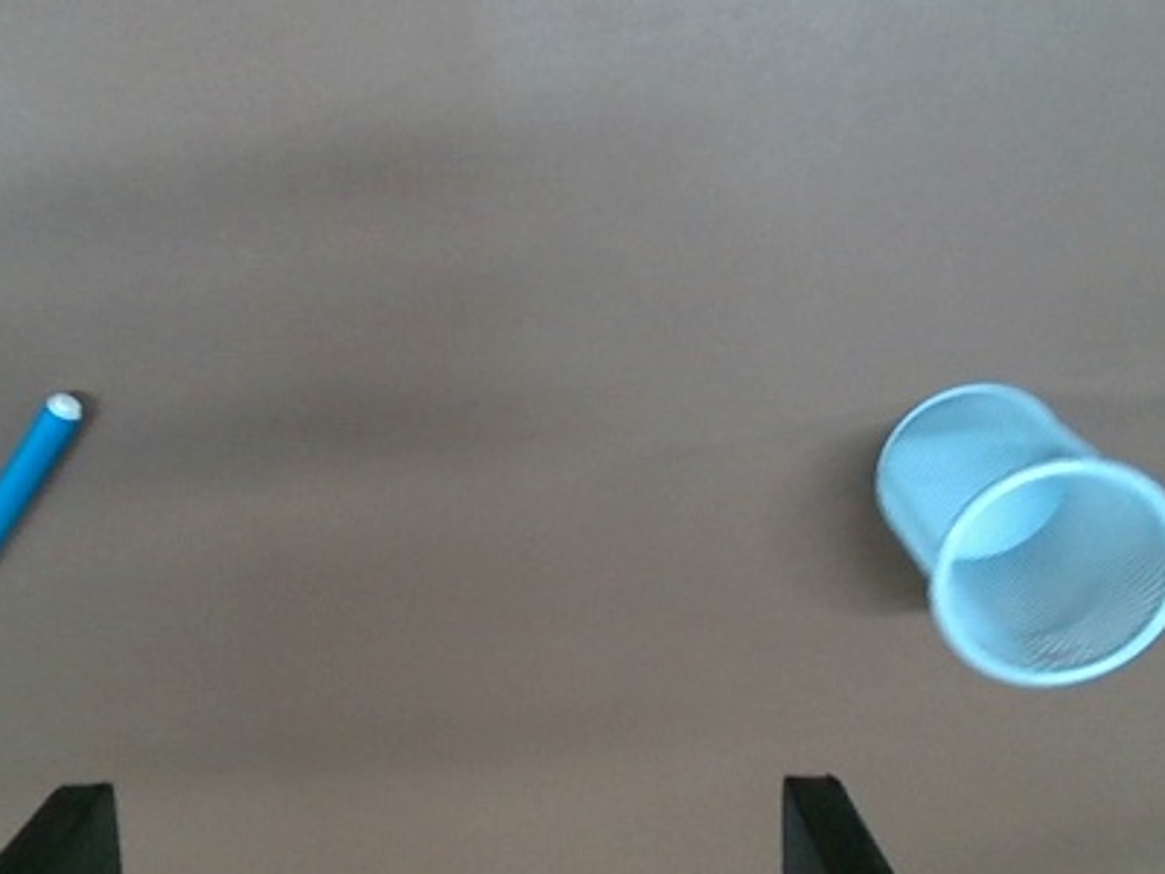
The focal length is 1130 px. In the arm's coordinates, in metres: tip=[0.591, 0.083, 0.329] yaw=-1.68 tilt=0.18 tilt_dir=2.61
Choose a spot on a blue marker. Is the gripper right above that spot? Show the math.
Blue marker: pixel (7, 502)
Going straight down, the gripper lands at: (553, 315)
Error right in the image ≈ -0.247 m
Error up in the image ≈ -0.084 m
Image right, in the arm's axes = (cos(yaw), sin(yaw)) = (cos(-1.68), sin(-1.68)) = (-0.109, -0.994)
Image up, in the arm's axes = (-sin(yaw), cos(yaw)) = (0.994, -0.109)
Move = error right · image right + error up · image up = -0.247 · (-0.109, -0.994) + (-0.084) · (0.994, -0.109) = (-0.057, 0.255) m
Target = tip + move = (0.591, 0.083) + (-0.057, 0.255) = (0.534, 0.338) m
Distance to move = √((-0.057)² + 0.255²) = 0.261 m
Lined up (within 0.02 m)? 0.261 ≥ 0.02, so no
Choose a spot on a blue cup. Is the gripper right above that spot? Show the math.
Blue cup: pixel (1038, 534)
Going straight down, the gripper lands at: (553, 315)
Error right in the image ≈ 0.211 m
Error up in the image ≈ -0.094 m
Image right, in the arm's axes = (cos(yaw), sin(yaw)) = (cos(-1.68), sin(-1.68)) = (-0.109, -0.994)
Image up, in the arm's axes = (-sin(yaw), cos(yaw)) = (0.994, -0.109)
Move = error right · image right + error up · image up = 0.211 · (-0.109, -0.994) + (-0.094) · (0.994, -0.109) = (-0.116, -0.199) m
Target = tip + move = (0.591, 0.083) + (-0.116, -0.199) = (0.475, -0.116) m
Distance to move = √((-0.116)² + (-0.199)²) = 0.230 m
Lined up (within 0.02 m)? 0.230 ≥ 0.02, so no
